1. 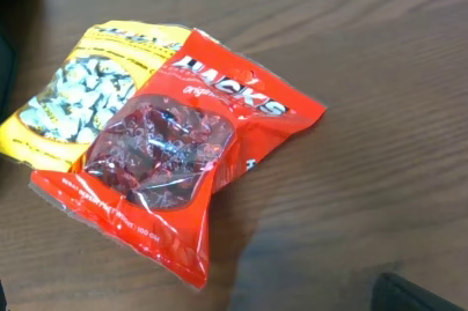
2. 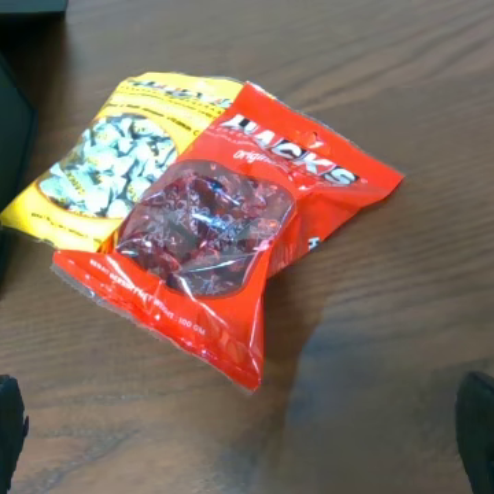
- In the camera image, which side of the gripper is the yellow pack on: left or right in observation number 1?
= left
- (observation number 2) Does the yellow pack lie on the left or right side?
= left
